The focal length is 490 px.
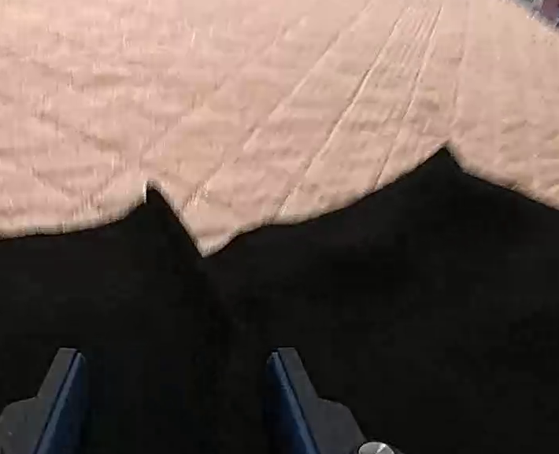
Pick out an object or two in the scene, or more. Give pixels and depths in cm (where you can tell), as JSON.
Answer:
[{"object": "black pants", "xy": [260, 361]}, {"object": "quilted cover", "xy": [63, 70], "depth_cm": 21.9}]

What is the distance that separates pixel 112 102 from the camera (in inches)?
8.25

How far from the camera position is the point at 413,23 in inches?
14.86

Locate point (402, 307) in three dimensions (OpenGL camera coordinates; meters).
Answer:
(0.043, -0.027, -0.163)

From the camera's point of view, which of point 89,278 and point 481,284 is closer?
point 89,278

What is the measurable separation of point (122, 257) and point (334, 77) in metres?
0.18

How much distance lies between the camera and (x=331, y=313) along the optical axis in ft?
0.51

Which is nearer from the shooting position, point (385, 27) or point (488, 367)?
point (488, 367)

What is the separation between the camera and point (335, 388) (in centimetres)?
13.8

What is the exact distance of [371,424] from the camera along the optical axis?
0.13m

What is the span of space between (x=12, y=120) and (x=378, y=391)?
7.18 inches

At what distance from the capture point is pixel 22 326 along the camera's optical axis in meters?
0.13

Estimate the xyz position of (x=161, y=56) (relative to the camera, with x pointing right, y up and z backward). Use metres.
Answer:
(-0.061, 0.093, -0.246)

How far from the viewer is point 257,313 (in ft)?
0.49

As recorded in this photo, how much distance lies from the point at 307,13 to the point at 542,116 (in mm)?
194

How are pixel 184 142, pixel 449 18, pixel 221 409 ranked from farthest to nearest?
pixel 449 18, pixel 184 142, pixel 221 409

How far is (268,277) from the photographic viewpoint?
0.519ft

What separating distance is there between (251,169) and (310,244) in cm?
4.8
